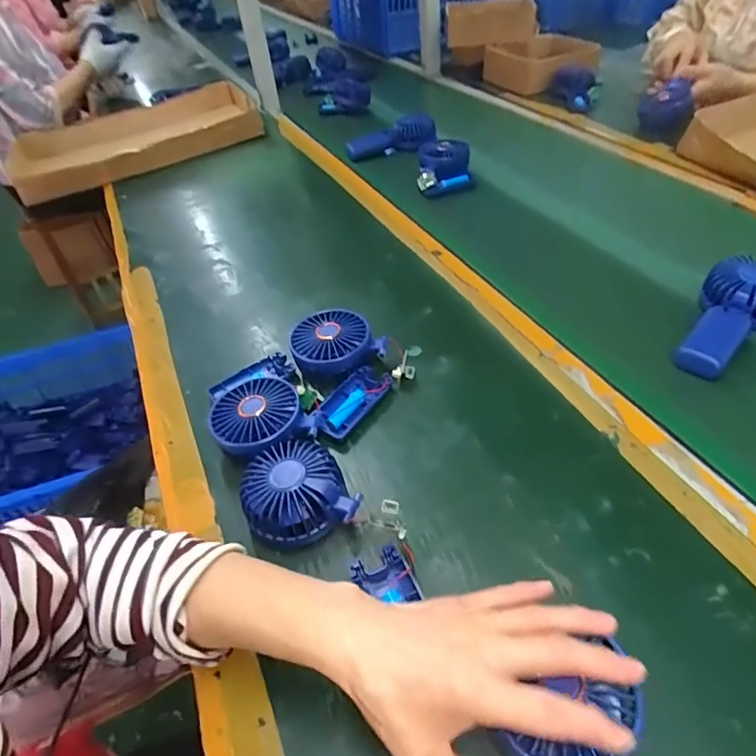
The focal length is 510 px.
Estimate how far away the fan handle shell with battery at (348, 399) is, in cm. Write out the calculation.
Endpoints: (389, 372), (327, 436)
Physical size ≈ 8.9 cm
Size in the image = sqrt((389 - 327)^2 + (436 - 372)^2) = 89 px
Depth = focal length * physical size / size in the image = 510 * 8.9 / 89 = 51.0 cm
